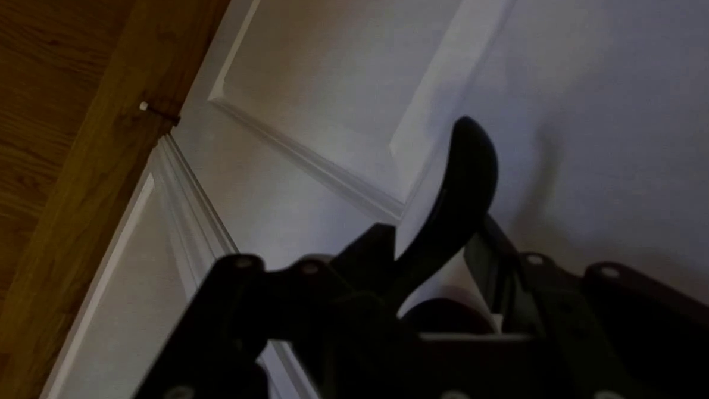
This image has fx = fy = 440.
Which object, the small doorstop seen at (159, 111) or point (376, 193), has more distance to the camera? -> small doorstop seen at (159, 111)
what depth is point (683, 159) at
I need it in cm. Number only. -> 15.8
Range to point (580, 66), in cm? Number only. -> 20.5
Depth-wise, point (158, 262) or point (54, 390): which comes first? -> point (158, 262)
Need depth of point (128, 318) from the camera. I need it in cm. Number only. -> 66.8
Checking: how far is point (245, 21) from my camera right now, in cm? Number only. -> 75.5
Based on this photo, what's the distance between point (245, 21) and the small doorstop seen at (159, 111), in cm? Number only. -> 31.8
